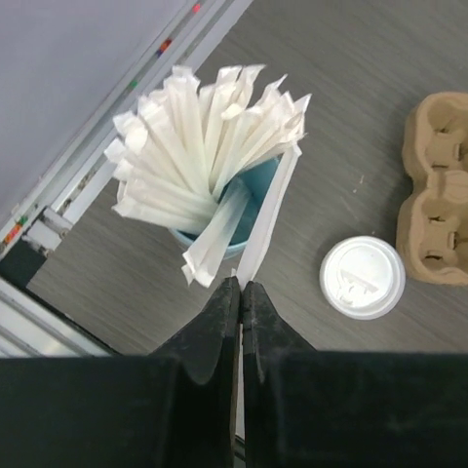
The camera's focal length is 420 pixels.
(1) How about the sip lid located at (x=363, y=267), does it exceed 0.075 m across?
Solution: yes
